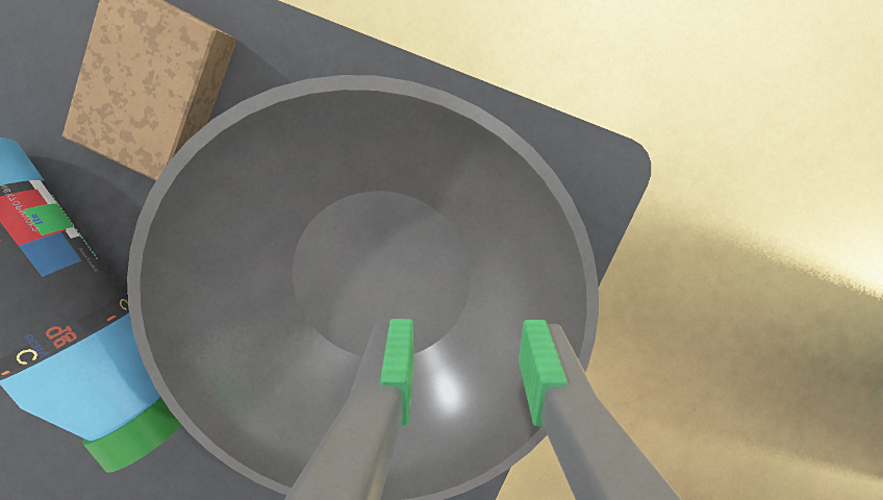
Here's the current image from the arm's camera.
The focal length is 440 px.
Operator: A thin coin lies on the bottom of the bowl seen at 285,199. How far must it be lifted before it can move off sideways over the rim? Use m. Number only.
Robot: 0.04
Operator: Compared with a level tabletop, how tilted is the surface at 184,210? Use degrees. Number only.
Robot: 66
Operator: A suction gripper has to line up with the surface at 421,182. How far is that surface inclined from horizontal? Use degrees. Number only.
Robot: 38
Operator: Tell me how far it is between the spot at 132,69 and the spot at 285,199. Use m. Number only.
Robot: 0.06
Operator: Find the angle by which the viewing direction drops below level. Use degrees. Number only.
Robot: 74
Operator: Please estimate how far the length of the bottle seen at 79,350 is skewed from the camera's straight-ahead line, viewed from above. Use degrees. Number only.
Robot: 21
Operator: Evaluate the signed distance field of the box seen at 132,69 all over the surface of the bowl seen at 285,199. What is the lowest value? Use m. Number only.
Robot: 0.02
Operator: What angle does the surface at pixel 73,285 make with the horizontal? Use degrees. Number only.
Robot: 71
